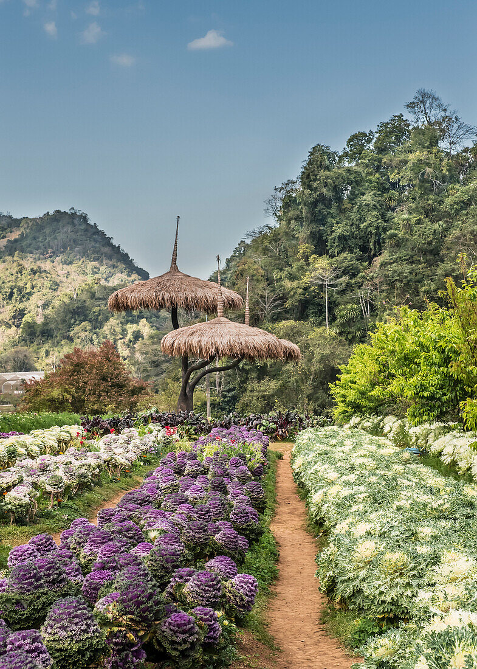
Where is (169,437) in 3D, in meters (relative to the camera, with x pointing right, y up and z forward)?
(-1.36, -2.04, 11.13)

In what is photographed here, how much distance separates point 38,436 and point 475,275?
21.8 feet

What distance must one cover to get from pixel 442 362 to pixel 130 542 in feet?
21.7

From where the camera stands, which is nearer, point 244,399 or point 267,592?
point 267,592

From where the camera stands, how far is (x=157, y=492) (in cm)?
499

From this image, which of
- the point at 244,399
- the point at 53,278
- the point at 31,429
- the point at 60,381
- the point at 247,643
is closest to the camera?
the point at 247,643

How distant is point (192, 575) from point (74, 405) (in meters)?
14.6

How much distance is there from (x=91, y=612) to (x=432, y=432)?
7546 millimetres

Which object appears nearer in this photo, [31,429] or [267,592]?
[267,592]

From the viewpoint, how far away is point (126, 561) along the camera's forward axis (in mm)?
3094

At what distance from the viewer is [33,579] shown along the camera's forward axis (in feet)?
9.00

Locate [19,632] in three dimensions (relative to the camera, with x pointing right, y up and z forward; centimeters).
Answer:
(-92, -125, 236)

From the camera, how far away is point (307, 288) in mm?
35938

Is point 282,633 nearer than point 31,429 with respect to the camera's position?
Yes

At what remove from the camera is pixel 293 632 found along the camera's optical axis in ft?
13.5

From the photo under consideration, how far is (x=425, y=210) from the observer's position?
116ft

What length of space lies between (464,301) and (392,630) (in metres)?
5.71

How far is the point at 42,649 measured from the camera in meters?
2.33

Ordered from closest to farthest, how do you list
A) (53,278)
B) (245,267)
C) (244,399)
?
(244,399)
(245,267)
(53,278)

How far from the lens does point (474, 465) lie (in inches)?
255

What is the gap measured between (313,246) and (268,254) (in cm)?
387

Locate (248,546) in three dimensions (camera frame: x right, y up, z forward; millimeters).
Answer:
(78, -1708, 4527)

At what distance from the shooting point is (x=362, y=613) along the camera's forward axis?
379cm
